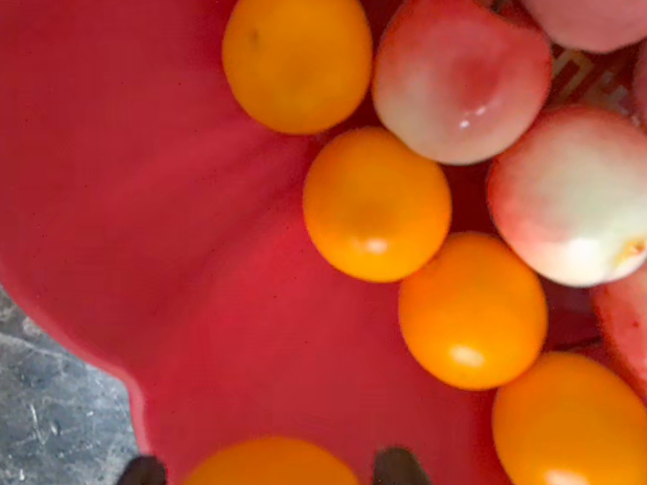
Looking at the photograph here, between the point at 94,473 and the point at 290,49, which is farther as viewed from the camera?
the point at 94,473

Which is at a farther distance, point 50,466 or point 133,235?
point 50,466

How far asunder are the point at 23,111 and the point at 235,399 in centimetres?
7.4

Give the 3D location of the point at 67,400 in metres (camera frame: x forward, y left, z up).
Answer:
(0.193, 0.082, -0.046)

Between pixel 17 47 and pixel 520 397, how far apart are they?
128 millimetres

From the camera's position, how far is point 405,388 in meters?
0.159

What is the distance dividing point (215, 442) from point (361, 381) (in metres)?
0.039

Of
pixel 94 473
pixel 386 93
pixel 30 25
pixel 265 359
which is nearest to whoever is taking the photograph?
pixel 30 25

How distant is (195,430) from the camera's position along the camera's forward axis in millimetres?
133

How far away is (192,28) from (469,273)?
0.261 ft

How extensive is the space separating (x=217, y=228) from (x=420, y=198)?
0.046m

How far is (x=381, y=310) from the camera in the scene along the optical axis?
16.1 centimetres

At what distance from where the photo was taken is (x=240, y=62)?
119mm

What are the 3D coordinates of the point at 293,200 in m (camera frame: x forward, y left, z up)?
(0.149, 0.008, 0.010)

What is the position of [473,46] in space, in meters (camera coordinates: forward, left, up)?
(0.113, -0.028, 0.035)

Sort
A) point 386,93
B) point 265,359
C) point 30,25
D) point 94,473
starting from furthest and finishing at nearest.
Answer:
point 94,473 → point 265,359 → point 386,93 → point 30,25

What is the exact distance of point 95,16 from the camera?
0.108m

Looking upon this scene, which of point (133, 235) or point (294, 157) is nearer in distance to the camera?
point (133, 235)

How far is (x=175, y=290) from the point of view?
0.130 meters

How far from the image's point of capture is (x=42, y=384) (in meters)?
0.191

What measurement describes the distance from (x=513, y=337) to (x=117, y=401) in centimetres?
12.2

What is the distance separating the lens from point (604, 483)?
0.461 ft

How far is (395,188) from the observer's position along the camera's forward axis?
13.0 centimetres
